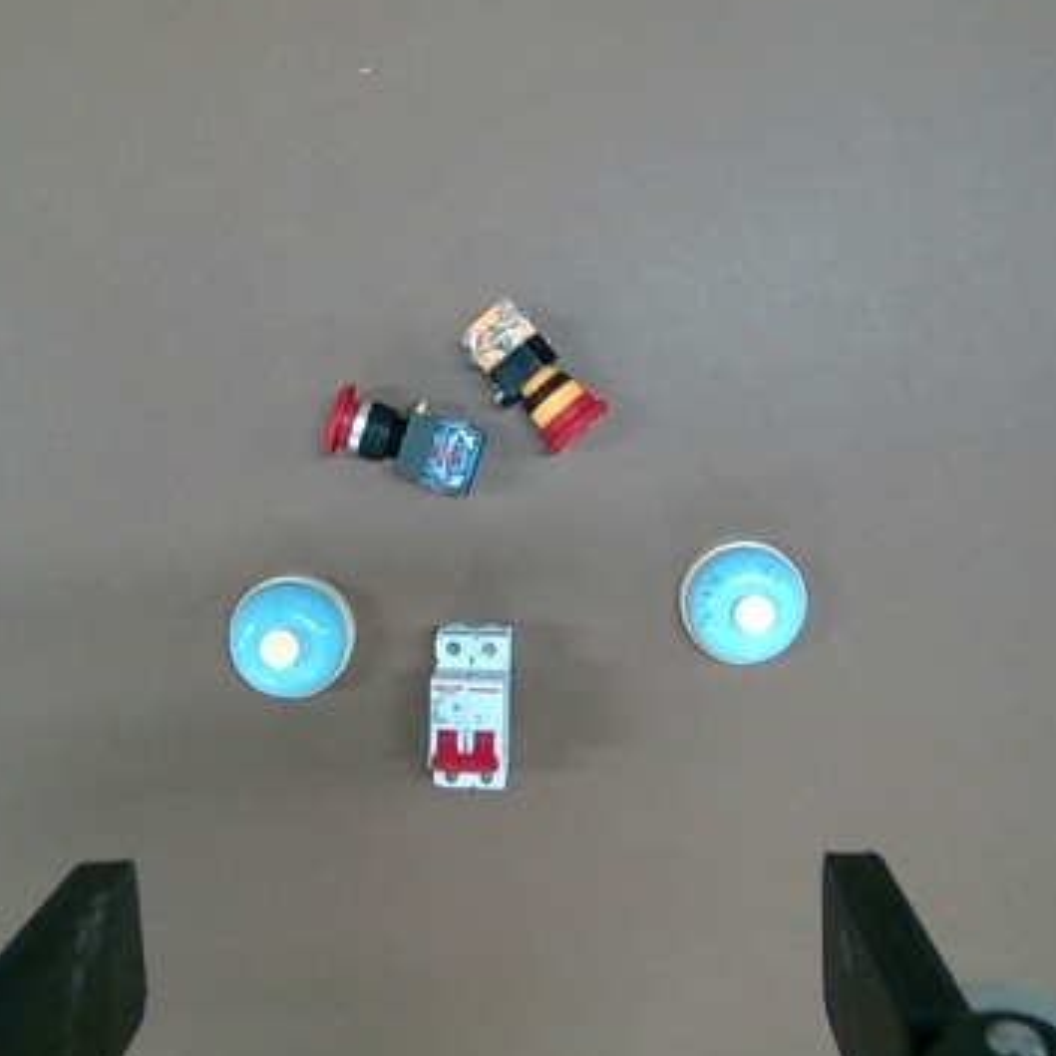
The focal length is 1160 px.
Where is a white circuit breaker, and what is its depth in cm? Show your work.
Position in the image: (474, 653)
Edge pixels: (469, 626), (469, 788)
Span in pixels = 788 − 626 = 162 px
True span ≈ 7.8 cm
Depth = focal length × true span ÷ span in pixels = 1160 × 7.8 ÷ 162 = 55.9 cm
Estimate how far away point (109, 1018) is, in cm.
13.9
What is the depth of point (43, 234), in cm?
60.3
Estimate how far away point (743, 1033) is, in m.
0.619
